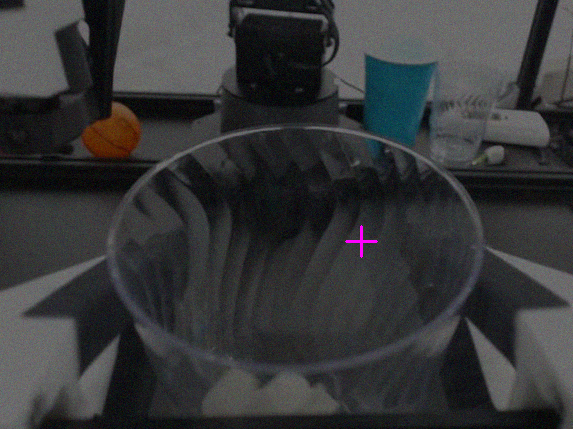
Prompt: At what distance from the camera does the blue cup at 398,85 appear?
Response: ~62.1 cm

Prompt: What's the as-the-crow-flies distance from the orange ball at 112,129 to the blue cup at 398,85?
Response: ~30.8 cm

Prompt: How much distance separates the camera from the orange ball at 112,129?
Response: ~59.9 cm

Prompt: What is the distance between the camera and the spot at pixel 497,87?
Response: ~60.8 cm

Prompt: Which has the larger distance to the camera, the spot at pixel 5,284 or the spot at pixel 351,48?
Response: The spot at pixel 351,48

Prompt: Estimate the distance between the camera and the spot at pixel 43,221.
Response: ~53.2 cm

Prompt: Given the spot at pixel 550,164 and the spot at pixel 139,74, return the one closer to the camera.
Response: The spot at pixel 550,164

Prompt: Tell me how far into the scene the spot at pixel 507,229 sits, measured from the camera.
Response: ~55.5 cm

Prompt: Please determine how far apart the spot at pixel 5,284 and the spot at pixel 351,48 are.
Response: ~56.1 cm

